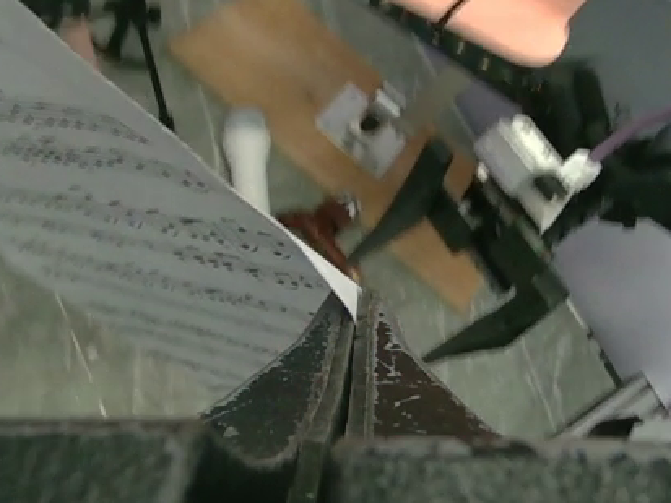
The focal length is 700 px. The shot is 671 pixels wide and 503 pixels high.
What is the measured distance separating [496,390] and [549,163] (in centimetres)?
43.7

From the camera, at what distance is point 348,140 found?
0.826 meters

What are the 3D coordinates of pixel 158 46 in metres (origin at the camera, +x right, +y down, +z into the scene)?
(-0.189, -0.222, 0.762)

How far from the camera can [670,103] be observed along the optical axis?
2.006 feet

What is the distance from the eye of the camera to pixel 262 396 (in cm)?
8.9

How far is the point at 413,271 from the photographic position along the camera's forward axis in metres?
0.795

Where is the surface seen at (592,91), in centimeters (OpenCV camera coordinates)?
(18.1, -11.3, 47.6)

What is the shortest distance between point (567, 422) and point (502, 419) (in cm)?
10.3

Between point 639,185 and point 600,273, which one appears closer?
point 639,185

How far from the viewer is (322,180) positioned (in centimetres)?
78.0

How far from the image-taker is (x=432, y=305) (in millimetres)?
793

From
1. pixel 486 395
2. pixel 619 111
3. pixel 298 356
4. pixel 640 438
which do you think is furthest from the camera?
pixel 486 395

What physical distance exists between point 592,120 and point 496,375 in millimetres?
387

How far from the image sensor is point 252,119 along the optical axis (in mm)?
723

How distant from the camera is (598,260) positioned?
0.929 m

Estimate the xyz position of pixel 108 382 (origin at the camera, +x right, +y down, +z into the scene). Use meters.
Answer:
(-0.179, 0.103, 0.576)

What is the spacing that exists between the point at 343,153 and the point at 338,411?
742mm

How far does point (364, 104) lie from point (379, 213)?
0.154 m

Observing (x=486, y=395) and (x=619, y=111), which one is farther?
(x=486, y=395)

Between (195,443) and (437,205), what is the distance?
0.491m

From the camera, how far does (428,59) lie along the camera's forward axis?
1.012m

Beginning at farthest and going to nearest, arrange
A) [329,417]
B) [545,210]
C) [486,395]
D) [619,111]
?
1. [486,395]
2. [619,111]
3. [545,210]
4. [329,417]
